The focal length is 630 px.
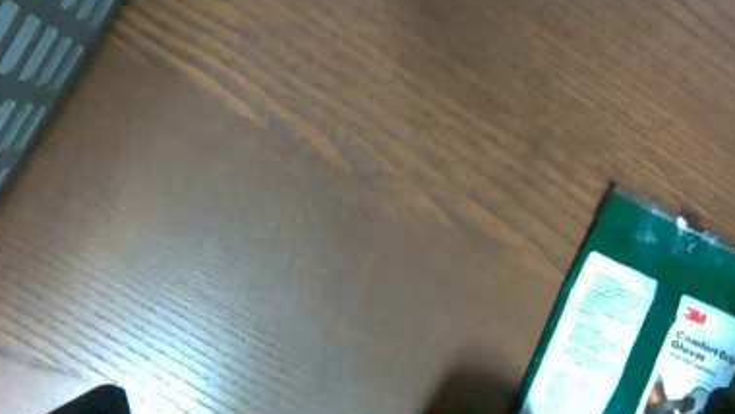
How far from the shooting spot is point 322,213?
389 mm

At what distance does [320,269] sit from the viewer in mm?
390

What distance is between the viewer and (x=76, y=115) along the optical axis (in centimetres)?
37.7

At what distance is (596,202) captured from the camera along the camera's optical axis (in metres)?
0.40

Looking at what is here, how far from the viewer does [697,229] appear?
0.41 m

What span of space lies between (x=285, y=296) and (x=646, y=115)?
263 mm

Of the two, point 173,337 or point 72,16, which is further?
point 173,337

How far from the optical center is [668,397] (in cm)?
39.7

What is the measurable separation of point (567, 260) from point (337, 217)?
0.15 metres

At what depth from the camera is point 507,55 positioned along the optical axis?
1.302 feet

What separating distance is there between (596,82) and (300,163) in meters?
0.20

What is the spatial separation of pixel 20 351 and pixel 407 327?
0.745ft

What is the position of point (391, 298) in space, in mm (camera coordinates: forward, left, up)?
(394, -16, -57)

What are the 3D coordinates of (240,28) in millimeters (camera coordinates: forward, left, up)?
(383, 76, 108)

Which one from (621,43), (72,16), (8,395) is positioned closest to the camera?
(72,16)

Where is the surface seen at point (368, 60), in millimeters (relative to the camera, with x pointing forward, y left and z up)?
(390, -1, 91)

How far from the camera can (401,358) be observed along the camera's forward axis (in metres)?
0.40

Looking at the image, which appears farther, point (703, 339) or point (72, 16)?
point (703, 339)

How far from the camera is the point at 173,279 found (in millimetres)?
383

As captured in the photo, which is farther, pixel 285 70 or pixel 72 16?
pixel 285 70

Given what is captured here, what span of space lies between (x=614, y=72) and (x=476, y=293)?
0.17m

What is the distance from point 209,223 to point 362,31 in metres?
0.15

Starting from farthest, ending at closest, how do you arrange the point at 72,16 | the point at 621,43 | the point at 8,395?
the point at 621,43 > the point at 8,395 > the point at 72,16
